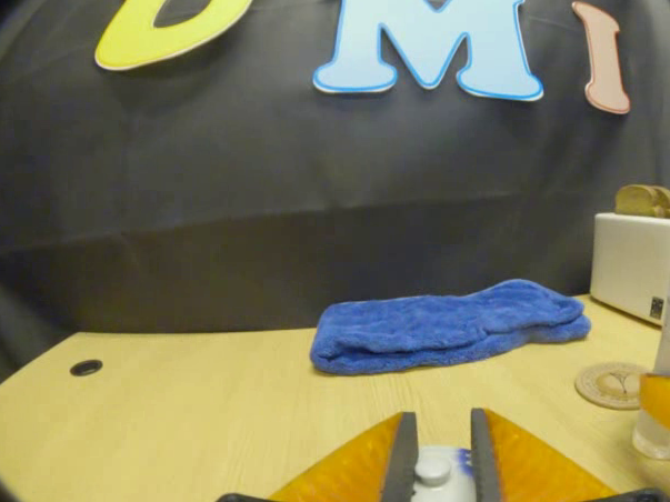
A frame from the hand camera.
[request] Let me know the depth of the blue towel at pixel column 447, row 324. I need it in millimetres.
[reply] 421 millimetres
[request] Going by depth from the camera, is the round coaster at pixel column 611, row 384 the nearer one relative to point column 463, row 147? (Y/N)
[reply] Y
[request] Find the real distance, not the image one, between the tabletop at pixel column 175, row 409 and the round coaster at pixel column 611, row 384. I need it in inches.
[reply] 17 inches
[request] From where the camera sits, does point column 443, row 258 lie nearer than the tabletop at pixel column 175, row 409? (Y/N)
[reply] N
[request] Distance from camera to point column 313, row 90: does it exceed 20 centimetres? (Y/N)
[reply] Y
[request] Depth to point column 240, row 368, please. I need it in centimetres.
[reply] 42 centimetres
